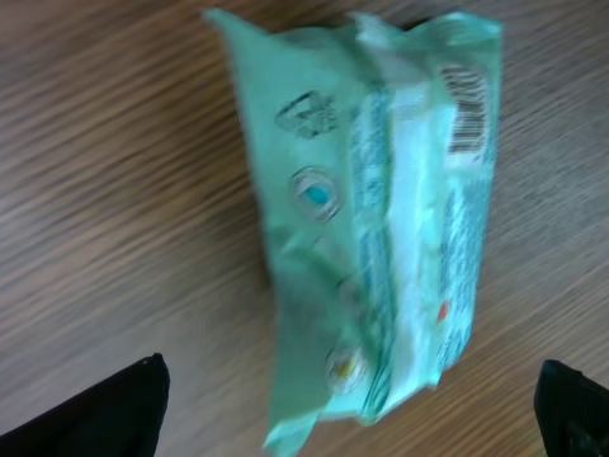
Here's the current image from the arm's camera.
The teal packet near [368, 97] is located 64 millimetres from the end effector's fingertips.
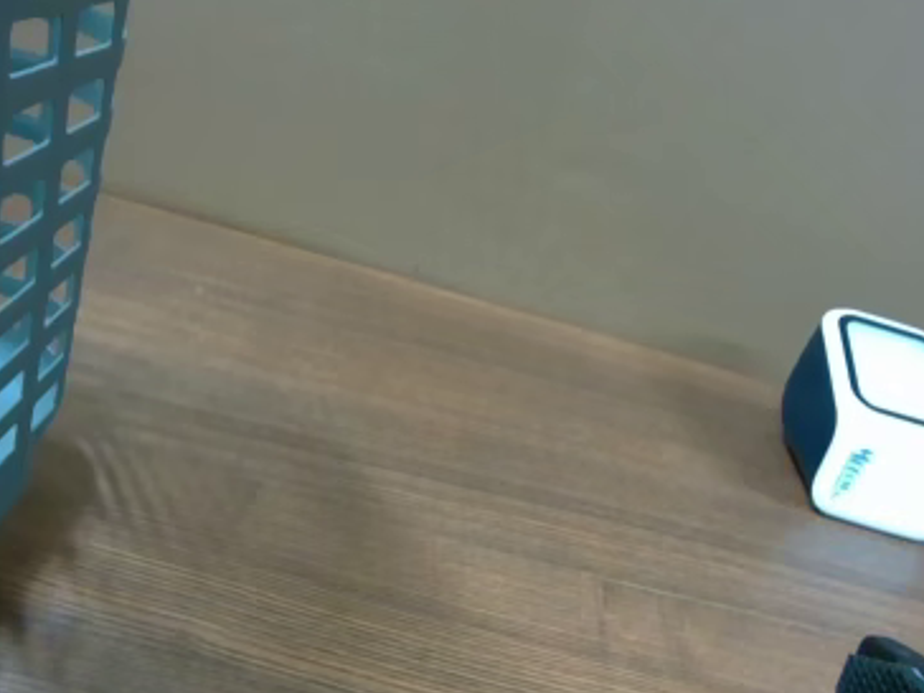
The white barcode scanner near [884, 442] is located 443 millimetres from the end effector's fingertips.
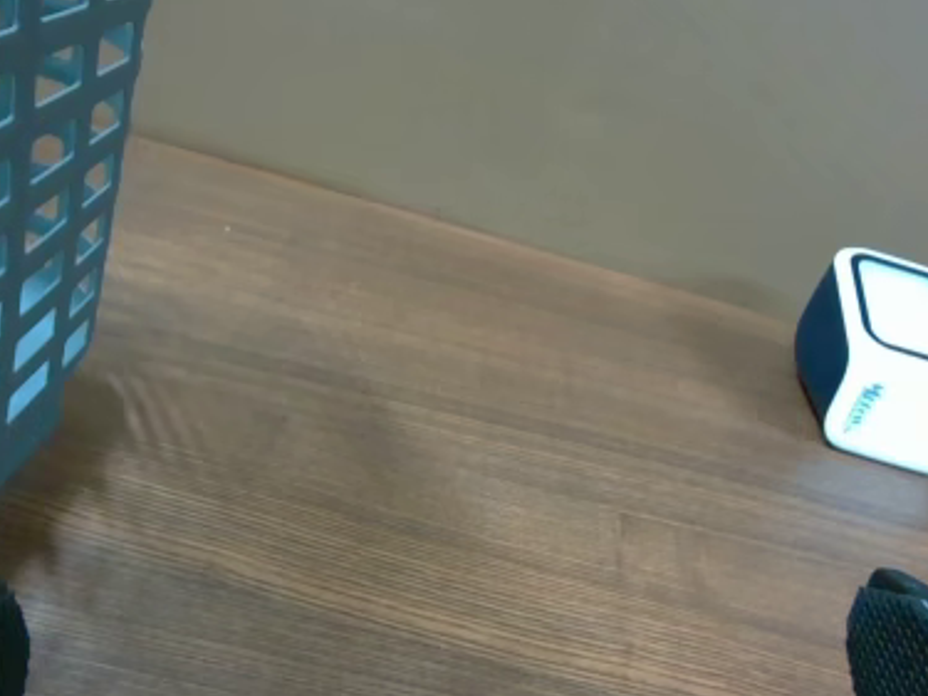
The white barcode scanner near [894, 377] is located 443 millimetres from the end effector's fingertips.
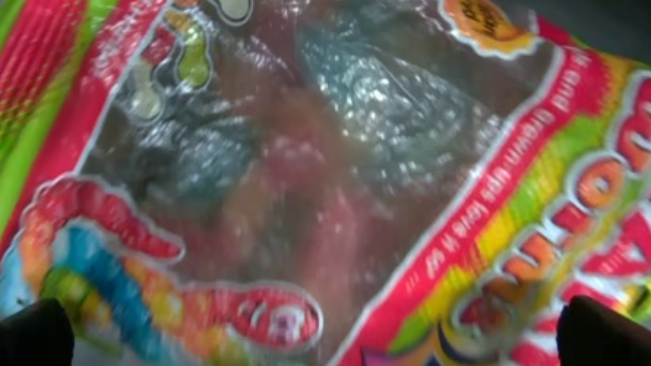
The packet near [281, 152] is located 35 millimetres from the end effector's fingertips.
